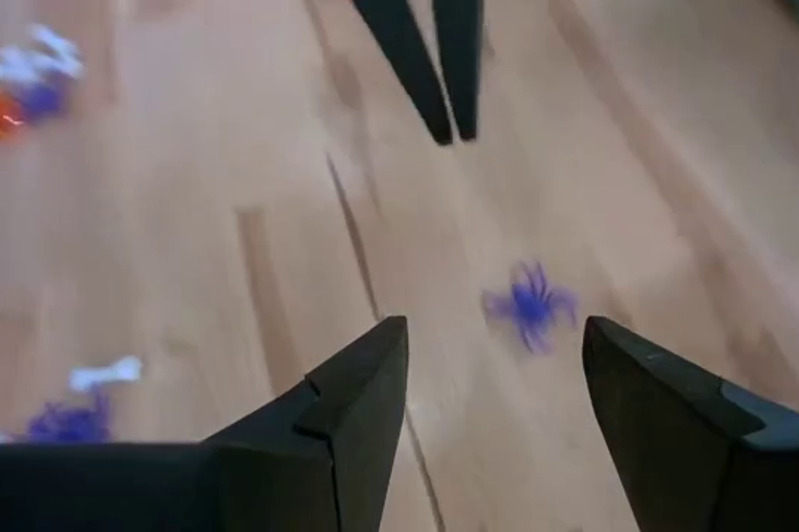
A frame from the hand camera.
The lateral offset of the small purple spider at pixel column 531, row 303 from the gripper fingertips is 0.6 inches right.
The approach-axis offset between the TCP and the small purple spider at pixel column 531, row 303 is 2.6 inches.
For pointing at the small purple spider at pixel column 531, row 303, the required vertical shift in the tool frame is down.
